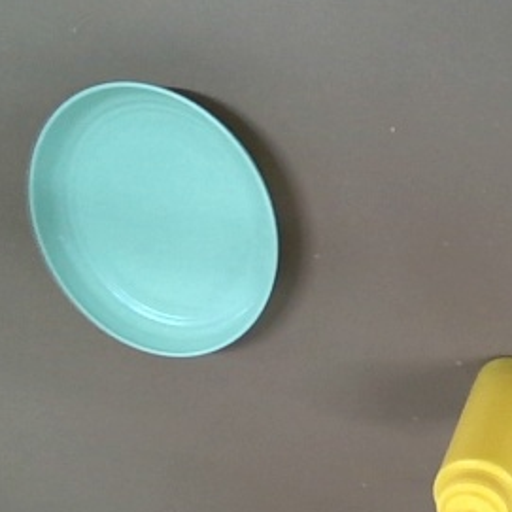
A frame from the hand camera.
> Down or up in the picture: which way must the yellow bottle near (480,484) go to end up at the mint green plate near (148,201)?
up
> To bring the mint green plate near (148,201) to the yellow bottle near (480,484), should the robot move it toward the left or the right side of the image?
right
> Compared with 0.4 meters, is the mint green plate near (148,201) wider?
no
